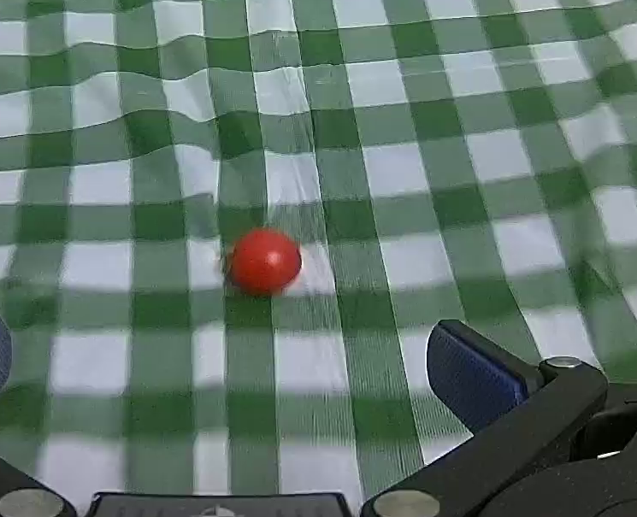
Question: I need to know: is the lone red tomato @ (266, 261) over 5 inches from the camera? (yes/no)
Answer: Yes.

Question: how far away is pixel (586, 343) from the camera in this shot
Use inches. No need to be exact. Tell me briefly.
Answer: Around 11 inches.

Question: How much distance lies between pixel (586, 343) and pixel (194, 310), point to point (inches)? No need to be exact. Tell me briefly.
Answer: Around 7 inches, point to point.

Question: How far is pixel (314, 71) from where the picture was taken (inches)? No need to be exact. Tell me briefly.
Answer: That's 15 inches.

